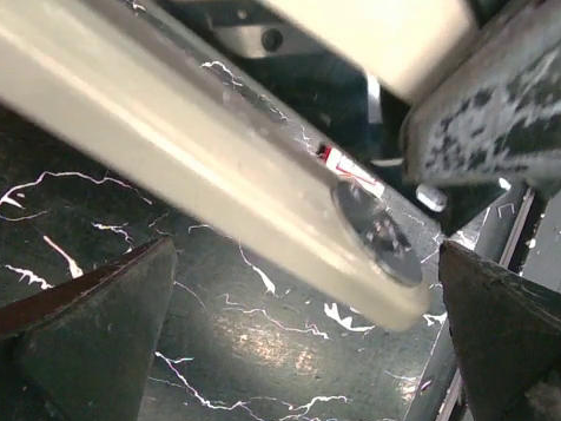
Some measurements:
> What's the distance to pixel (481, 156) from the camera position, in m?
0.065 m
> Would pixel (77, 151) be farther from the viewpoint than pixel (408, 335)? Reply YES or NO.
NO
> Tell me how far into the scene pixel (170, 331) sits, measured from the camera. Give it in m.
0.245 m
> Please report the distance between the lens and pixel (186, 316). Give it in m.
0.247 m
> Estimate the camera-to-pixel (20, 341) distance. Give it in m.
0.076 m
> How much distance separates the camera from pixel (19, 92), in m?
0.060 m
